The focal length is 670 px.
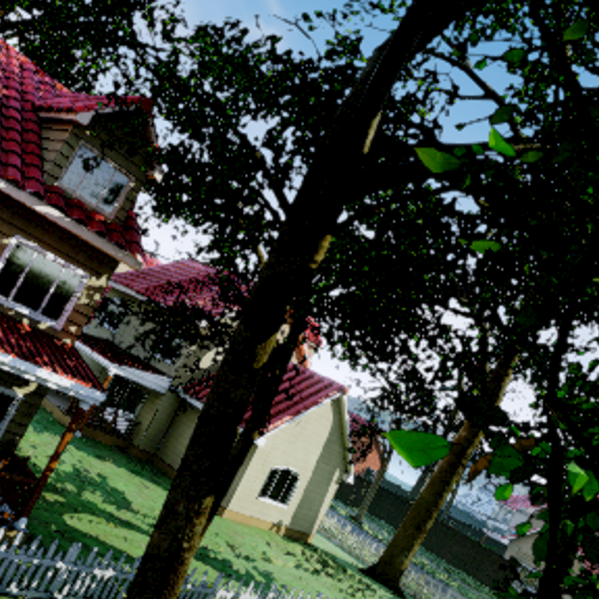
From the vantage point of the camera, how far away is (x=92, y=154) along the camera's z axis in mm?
14117

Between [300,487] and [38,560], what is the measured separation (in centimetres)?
1764

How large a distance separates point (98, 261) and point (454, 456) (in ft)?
67.1

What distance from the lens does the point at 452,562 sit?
49.4 meters

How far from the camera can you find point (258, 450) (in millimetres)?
25798

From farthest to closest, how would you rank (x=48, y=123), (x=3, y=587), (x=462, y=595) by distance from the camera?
(x=462, y=595) → (x=48, y=123) → (x=3, y=587)

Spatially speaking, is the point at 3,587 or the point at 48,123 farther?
the point at 48,123

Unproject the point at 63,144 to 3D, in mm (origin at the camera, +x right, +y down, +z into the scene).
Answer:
(-4988, -3260, 13564)

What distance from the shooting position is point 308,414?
27.4 meters

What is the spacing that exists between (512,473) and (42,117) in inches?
557

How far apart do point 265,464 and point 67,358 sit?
45.9 feet

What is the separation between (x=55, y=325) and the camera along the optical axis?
47.3 feet

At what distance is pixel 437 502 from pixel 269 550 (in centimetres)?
879

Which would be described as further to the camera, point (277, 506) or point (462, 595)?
point (462, 595)

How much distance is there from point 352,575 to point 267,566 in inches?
297

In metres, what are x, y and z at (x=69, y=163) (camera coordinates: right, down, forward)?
(-4.92, -2.90, 13.75)

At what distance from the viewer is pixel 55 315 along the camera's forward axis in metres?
14.4

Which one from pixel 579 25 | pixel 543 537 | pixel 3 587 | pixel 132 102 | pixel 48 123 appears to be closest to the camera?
pixel 543 537

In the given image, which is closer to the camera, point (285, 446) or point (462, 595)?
point (285, 446)

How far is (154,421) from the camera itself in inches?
1112

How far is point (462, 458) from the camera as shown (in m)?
30.0

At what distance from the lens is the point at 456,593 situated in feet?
129

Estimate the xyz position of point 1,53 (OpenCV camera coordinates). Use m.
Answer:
(-7.16, -5.89, 15.26)
